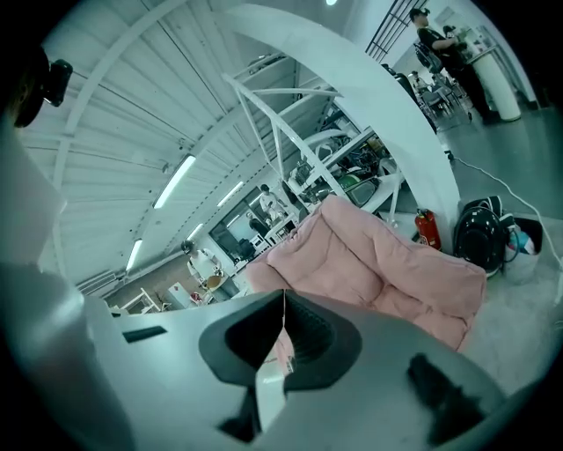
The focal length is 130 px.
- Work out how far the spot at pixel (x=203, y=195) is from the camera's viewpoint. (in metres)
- 3.85 meters
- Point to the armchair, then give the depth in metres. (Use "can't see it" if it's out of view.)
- (x=369, y=255), 0.51 meters
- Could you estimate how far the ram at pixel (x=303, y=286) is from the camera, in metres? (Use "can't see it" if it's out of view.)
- can't see it
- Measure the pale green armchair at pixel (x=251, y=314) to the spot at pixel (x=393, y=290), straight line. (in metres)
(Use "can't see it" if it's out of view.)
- can't see it
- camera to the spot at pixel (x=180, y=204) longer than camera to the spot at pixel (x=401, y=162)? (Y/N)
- Y
